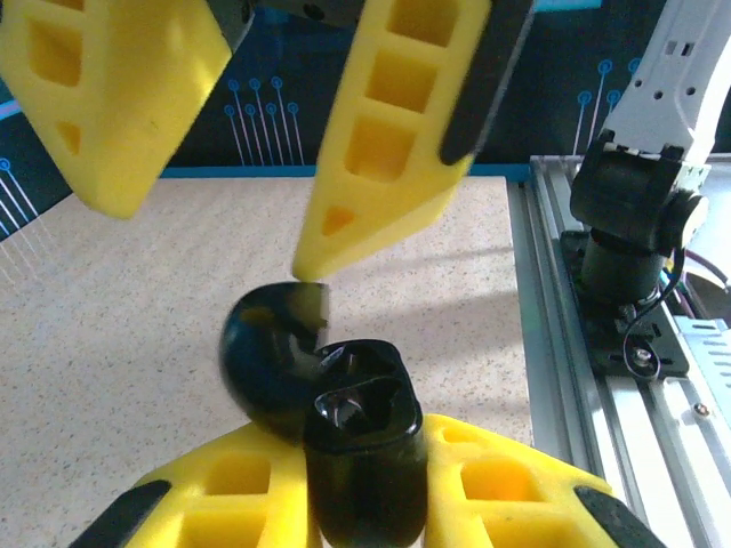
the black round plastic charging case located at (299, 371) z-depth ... 0.067m
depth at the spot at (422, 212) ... 0.081m
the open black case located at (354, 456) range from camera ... 0.062m
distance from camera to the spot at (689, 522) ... 0.264m
